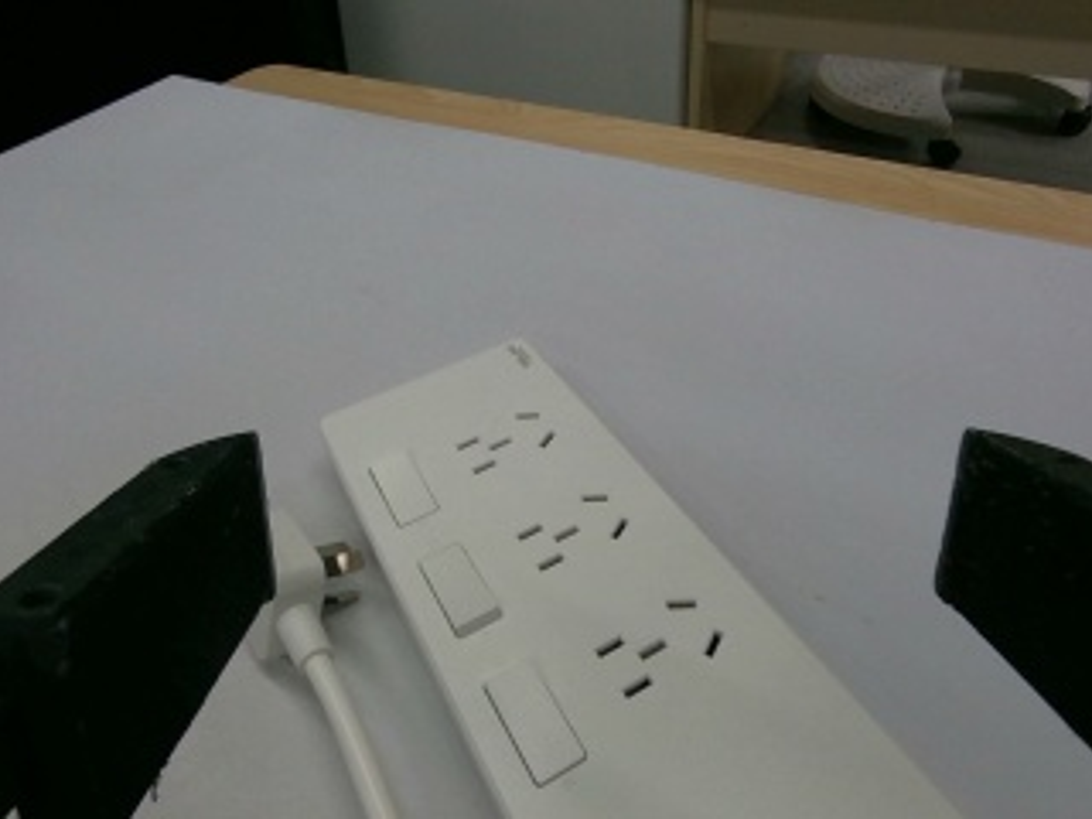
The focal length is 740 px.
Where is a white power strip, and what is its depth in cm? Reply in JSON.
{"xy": [646, 704], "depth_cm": 18.0}
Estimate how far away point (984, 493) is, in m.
0.088
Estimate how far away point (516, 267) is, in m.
0.368
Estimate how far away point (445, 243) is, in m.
0.390
